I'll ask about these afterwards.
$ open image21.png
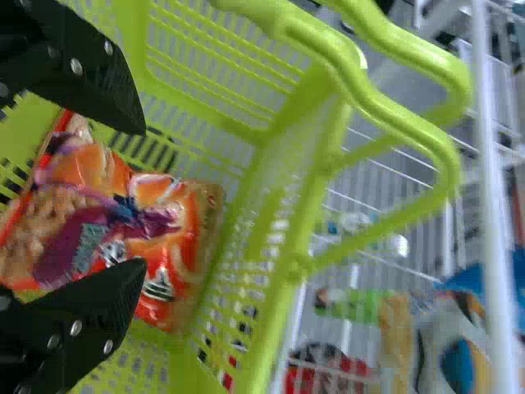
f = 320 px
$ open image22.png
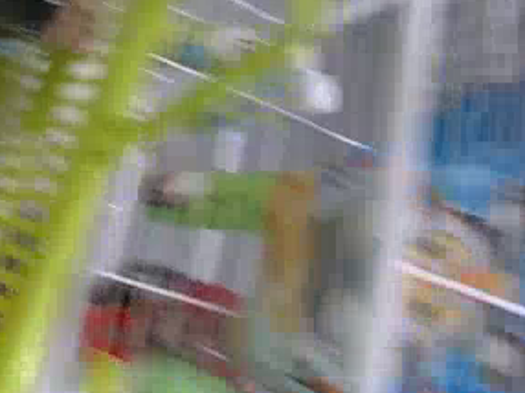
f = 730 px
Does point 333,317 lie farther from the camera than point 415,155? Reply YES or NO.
YES
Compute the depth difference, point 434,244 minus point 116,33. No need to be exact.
Around 13 cm deeper.
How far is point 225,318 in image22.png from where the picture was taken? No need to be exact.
Its depth is about 55 cm.
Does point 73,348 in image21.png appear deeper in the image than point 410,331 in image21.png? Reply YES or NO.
NO
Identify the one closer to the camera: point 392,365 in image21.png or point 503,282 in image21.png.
Point 503,282 in image21.png is nearer the lens.
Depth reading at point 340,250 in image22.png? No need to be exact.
The depth is 49 cm.
